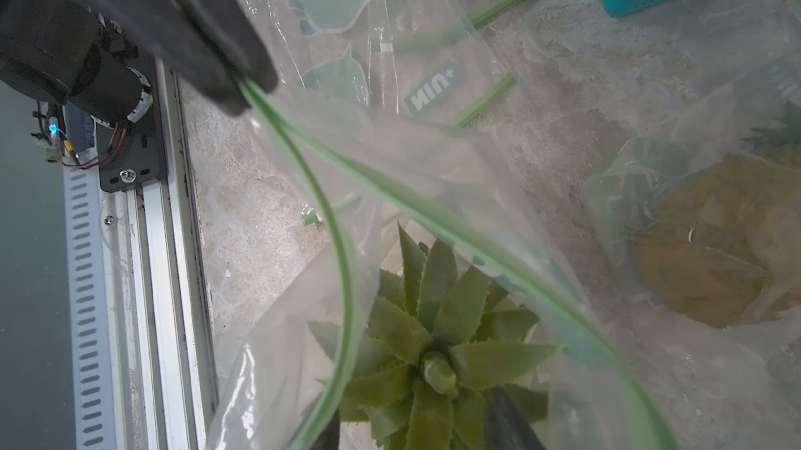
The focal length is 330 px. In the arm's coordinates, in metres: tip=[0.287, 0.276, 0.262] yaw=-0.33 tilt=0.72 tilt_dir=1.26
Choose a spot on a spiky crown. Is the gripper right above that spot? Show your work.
Spiky crown: pixel (433, 352)
Spot straight below the gripper: (413, 390)
Gap right in the image: about 0.007 m
Gap up in the image: about 0.012 m
Image right, in the arm's axes = (cos(yaw), sin(yaw)) = (cos(-0.33), sin(-0.33)) = (0.946, -0.324)
Image up, in the arm's axes = (-sin(yaw), cos(yaw)) = (0.324, 0.946)
Move = gap right * image right + gap up * image up = 0.007 * (0.946, -0.324) + 0.012 * (0.324, 0.946) = (0.011, 0.009) m
Goal = tip + move = (0.287, 0.276) + (0.011, 0.009) = (0.298, 0.285) m
Distance to move = sqrt(0.011^2 + 0.009^2) = 0.014 m
Lined up (within 0.02 m)? 0.014 < 0.02, so yes
